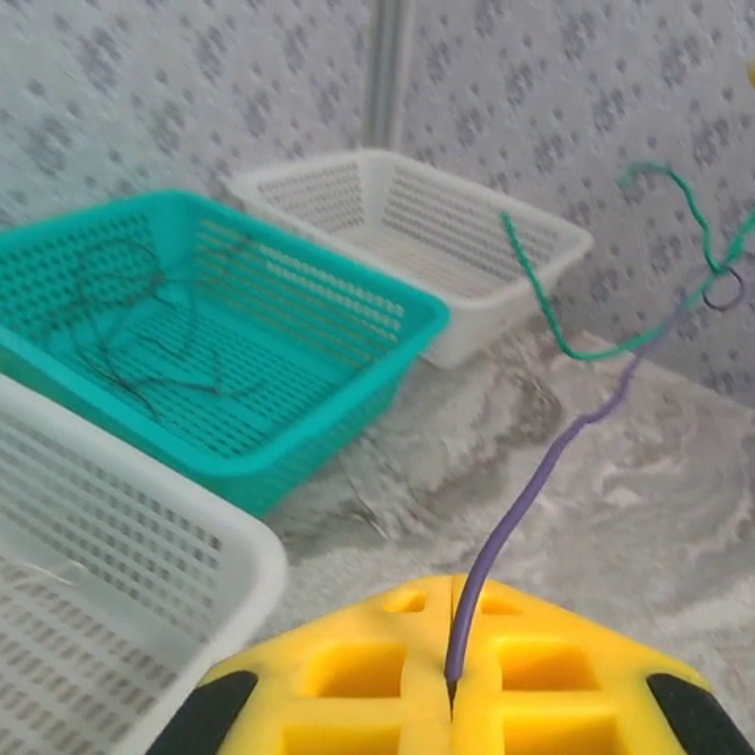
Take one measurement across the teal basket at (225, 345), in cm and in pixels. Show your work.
Actual size ~ 33.9 cm
Opposite edges: (27, 226), (370, 421)
Size in the image = sqrt((370 - 27)**2 + (421 - 226)**2) = 395 px
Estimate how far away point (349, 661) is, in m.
0.07
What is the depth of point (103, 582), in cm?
36.8
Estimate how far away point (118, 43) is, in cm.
53.3
